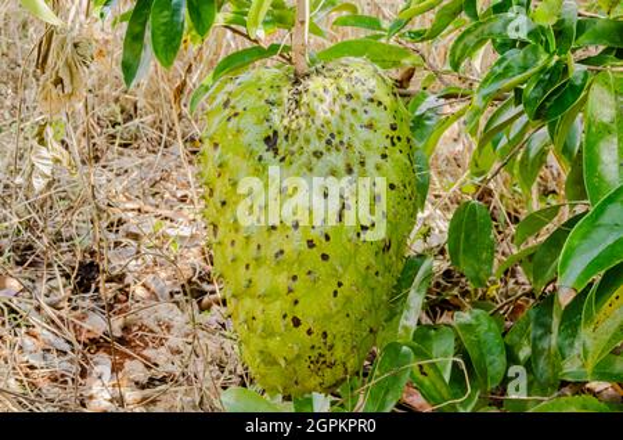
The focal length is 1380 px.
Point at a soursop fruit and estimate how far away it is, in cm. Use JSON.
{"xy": [301, 252], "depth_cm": 94.4}
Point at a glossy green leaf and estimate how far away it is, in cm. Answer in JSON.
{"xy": [371, 53], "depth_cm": 117.6}
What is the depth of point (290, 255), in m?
0.944
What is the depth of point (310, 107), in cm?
96.0
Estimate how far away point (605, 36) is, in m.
1.005
